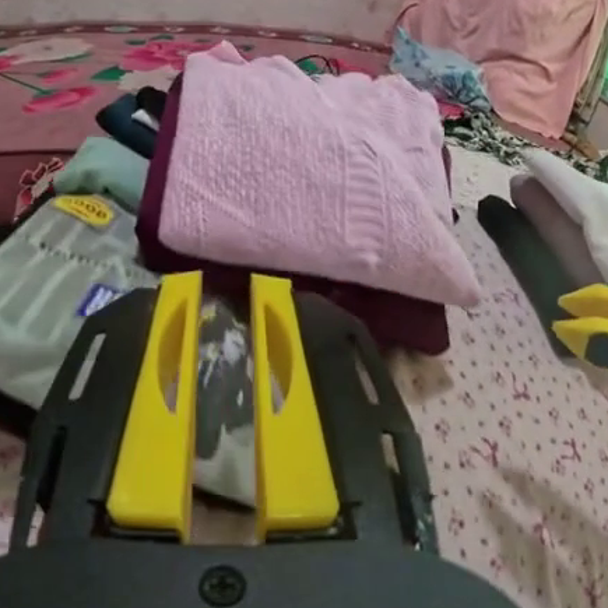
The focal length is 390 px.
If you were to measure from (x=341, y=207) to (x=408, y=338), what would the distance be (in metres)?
0.139

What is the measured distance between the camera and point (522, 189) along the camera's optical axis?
0.520 m

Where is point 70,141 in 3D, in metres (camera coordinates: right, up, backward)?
(-0.458, 0.326, -0.650)

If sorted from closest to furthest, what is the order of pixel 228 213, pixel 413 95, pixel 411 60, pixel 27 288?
pixel 27 288
pixel 228 213
pixel 413 95
pixel 411 60

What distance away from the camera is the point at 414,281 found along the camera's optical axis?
0.277 metres

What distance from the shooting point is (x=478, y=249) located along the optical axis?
523mm

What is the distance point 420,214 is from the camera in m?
0.271

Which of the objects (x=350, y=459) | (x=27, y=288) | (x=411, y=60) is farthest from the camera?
(x=411, y=60)

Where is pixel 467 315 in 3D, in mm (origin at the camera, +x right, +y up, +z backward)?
(184, -13, -428)

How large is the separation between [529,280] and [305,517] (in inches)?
19.97

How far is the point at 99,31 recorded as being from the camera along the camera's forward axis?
1.426 meters

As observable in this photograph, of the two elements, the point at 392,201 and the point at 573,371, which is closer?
the point at 392,201

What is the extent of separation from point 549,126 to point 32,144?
178.2 centimetres

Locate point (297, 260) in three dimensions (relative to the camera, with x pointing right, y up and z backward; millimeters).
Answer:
(-4, 27, -245)

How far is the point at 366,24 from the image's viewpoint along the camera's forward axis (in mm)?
1909

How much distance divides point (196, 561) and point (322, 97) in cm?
33.6

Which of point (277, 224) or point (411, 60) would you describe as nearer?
point (277, 224)

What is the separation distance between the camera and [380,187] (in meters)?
0.265

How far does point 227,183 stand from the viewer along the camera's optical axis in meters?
0.235

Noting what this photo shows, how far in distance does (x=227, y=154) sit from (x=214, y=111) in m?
0.044

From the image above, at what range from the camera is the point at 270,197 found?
24.1cm

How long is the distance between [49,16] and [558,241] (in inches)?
97.54

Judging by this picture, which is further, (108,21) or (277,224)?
(108,21)
